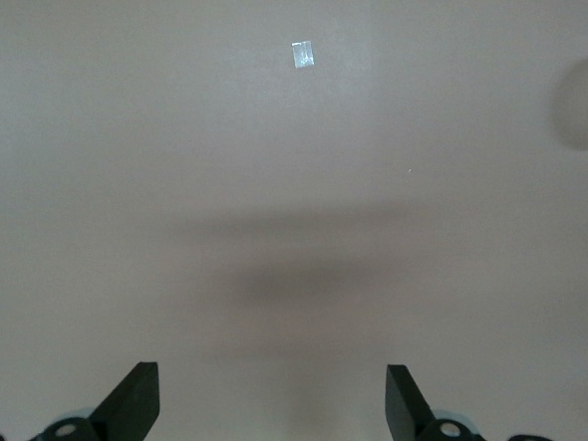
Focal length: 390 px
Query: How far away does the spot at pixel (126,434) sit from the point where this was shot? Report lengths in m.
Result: About 0.123m from the camera.
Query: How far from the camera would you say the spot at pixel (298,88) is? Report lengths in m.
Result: That's 0.505m.
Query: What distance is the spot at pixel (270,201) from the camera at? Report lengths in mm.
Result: Somewhere near 540mm.
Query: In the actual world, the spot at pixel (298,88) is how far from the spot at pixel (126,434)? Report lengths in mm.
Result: About 456mm, straight-line.
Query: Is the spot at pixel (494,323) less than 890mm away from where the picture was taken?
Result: Yep.
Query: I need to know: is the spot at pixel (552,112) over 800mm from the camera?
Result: Nope.
